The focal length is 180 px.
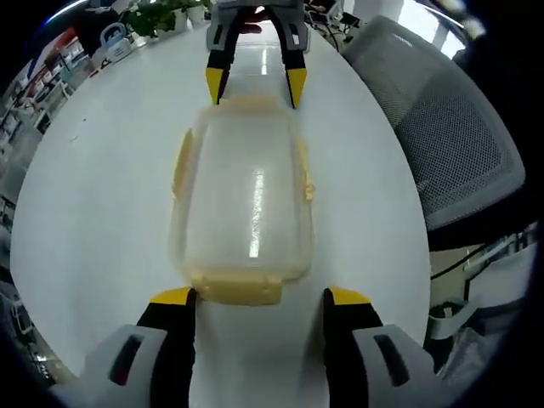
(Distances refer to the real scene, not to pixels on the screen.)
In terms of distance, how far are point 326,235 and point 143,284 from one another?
0.17m

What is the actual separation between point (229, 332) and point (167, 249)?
0.276 feet

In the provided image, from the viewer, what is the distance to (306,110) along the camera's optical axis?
192 mm

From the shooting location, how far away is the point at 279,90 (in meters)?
0.21

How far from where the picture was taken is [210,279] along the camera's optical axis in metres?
0.11

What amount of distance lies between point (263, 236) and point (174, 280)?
0.08 meters

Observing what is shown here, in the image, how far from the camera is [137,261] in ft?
0.41

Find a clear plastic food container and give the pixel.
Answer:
(246, 191)

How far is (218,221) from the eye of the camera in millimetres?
141

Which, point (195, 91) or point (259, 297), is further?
point (195, 91)

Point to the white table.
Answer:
(102,187)

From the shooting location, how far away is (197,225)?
0.458 ft

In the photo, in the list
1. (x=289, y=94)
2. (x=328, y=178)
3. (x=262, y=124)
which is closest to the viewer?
(x=328, y=178)

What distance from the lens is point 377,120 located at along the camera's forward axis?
195 millimetres

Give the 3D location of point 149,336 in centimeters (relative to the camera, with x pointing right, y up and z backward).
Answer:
(-5.1, -5.5, -4.8)

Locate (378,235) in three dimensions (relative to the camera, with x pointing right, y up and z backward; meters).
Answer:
(0.099, -0.027, -0.139)

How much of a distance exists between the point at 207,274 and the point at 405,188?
0.704ft

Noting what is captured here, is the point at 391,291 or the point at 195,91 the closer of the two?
the point at 391,291

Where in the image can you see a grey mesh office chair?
[451, 136]

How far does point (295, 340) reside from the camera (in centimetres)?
10.9
